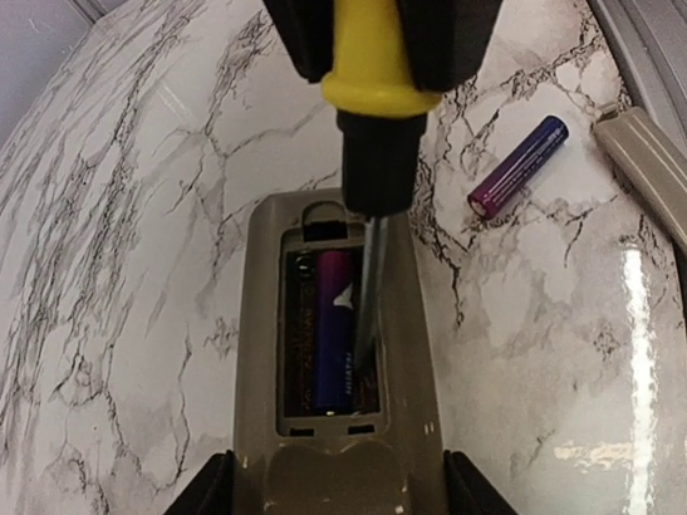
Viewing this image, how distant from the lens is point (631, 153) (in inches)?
4.22

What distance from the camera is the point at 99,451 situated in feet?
0.471

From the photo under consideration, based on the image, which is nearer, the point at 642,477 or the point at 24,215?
the point at 642,477

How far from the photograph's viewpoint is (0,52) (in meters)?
0.475

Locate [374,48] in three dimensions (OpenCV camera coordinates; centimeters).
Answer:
(0.4, -2.8, 5.2)

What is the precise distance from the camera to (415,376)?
9.5 cm

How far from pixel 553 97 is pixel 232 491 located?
6.44 inches

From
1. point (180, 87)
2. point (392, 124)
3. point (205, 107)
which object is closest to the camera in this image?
point (392, 124)

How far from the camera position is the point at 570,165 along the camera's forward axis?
12.4 centimetres

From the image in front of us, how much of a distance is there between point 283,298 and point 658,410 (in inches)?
4.02

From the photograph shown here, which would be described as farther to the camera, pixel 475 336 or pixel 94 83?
pixel 94 83

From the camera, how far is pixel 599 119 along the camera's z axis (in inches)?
4.63

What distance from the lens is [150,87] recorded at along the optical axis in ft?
0.957

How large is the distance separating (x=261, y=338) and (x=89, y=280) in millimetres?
152

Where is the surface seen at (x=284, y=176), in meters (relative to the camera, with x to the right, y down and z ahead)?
(-0.024, -0.034, 0.173)

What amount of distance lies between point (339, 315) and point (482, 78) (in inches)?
4.63

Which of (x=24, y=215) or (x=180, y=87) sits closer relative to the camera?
(x=180, y=87)

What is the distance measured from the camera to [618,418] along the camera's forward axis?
0.086 meters

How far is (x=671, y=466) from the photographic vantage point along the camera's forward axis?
7.4cm

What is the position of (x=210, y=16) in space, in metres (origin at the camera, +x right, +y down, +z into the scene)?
(-0.116, -0.211, 0.319)

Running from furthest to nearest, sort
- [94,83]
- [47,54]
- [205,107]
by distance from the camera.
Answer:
[47,54], [94,83], [205,107]

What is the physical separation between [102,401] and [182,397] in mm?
50

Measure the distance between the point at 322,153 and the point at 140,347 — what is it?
0.364ft
